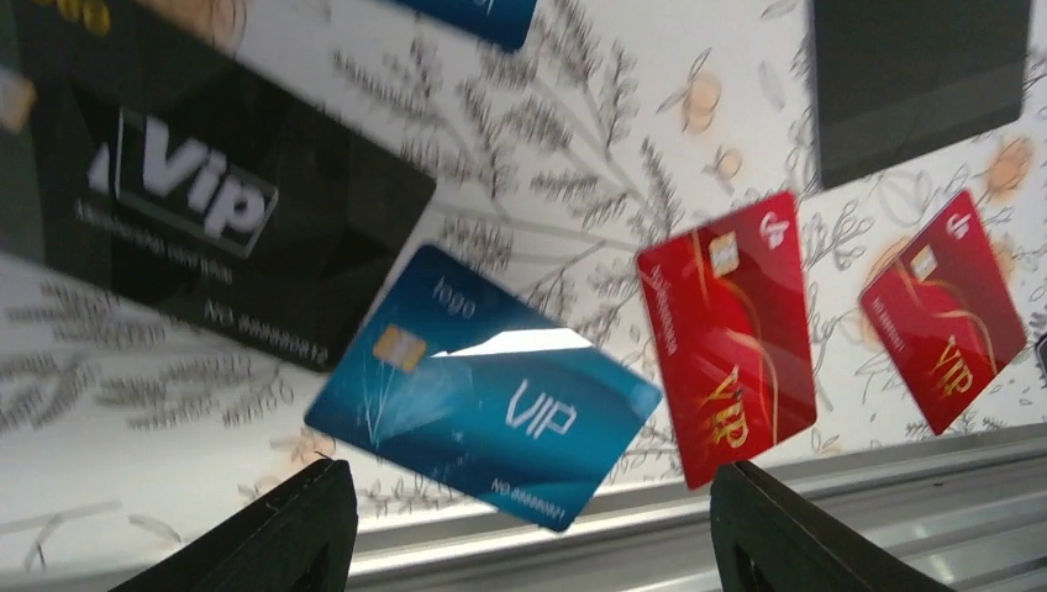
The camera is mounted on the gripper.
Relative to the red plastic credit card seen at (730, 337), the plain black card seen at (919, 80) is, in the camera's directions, 55 mm right, 77 mm up and 4 mm back.
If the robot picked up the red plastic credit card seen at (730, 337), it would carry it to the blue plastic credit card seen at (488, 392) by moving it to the left in the frame.
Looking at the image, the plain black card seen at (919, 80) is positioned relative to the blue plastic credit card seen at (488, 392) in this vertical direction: up.
